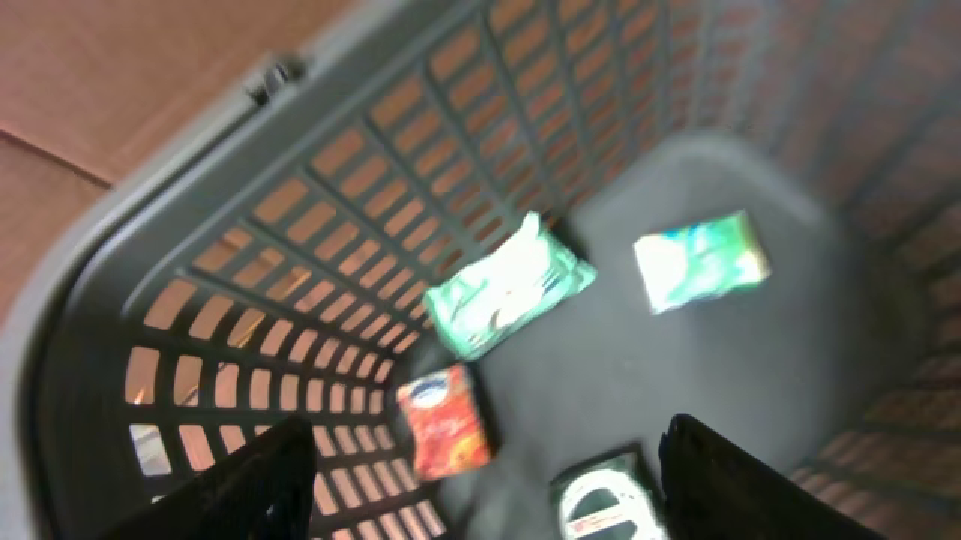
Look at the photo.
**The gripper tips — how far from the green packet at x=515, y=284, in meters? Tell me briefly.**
The gap is 0.263 metres.

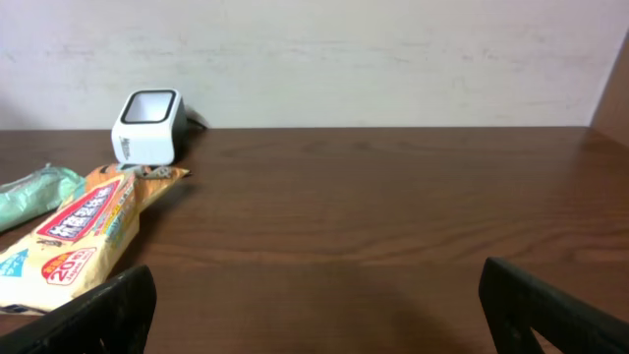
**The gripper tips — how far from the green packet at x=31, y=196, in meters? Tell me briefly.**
The gap is 0.428 metres.

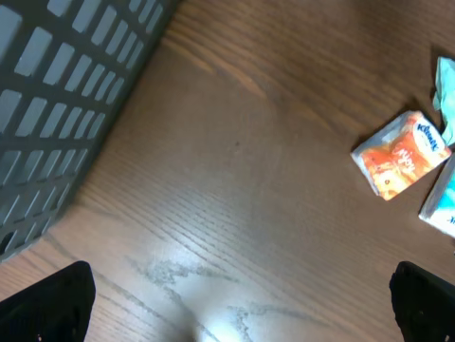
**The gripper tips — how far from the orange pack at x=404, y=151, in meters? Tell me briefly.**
The gap is 0.239 metres.

